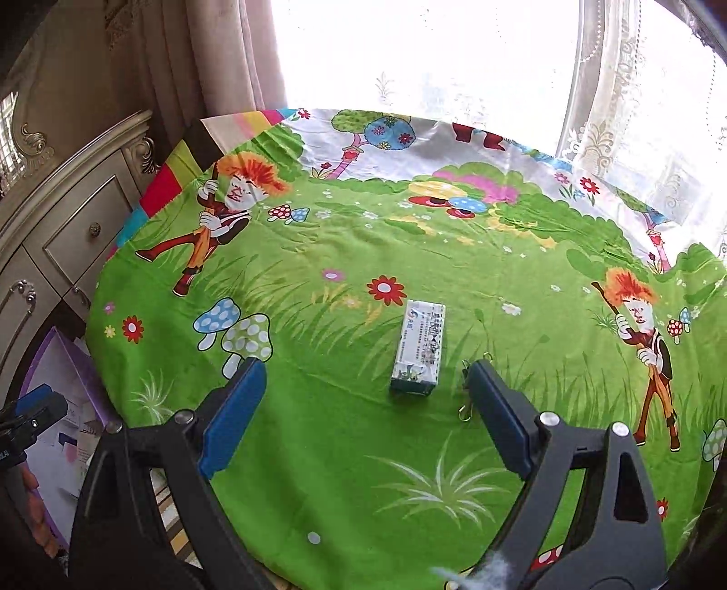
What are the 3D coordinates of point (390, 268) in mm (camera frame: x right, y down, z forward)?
(24, -14, 291)

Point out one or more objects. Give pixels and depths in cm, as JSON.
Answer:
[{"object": "small white-and-green carton", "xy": [418, 347], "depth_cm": 20.2}, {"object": "bench cloth", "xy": [346, 454], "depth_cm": 17.2}, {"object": "green cartoon cloth", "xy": [318, 454], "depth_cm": 17.1}]

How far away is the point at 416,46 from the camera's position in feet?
1.27

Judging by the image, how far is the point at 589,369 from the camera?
196 mm

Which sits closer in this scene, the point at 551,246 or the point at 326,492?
the point at 326,492

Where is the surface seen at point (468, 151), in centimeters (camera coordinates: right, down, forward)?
(18.0, -23.5, 44.3)

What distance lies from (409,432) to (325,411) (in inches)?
2.54

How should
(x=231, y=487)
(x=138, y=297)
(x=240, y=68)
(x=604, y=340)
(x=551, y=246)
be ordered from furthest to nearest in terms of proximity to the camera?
1. (x=240, y=68)
2. (x=551, y=246)
3. (x=138, y=297)
4. (x=604, y=340)
5. (x=231, y=487)

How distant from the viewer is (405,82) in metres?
0.45

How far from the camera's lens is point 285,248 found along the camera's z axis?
31.9 cm

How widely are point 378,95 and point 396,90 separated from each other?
0.04 m

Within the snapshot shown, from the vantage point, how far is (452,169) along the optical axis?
1.442ft

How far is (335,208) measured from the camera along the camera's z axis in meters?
0.37

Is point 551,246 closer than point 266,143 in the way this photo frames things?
Yes

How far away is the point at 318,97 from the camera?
523 mm

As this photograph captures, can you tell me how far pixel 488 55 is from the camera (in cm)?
35.5

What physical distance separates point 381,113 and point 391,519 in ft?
2.02

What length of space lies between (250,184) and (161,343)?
277 mm
